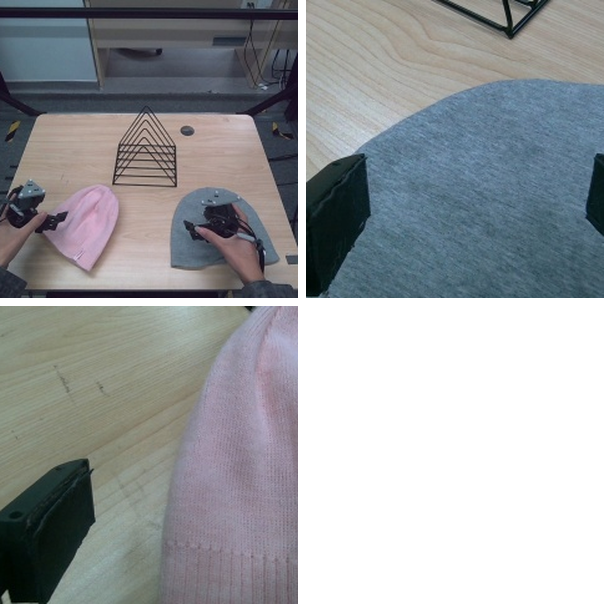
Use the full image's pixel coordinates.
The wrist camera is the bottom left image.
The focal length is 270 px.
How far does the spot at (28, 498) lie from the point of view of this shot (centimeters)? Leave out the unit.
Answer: 7.2
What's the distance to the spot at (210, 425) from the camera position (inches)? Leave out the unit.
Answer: 6.2
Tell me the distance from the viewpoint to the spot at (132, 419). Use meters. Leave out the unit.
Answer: 0.181
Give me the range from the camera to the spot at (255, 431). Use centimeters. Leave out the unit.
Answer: 15.0
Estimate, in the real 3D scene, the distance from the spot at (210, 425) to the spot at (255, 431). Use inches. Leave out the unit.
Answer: 1.0
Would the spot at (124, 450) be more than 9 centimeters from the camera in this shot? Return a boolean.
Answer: True
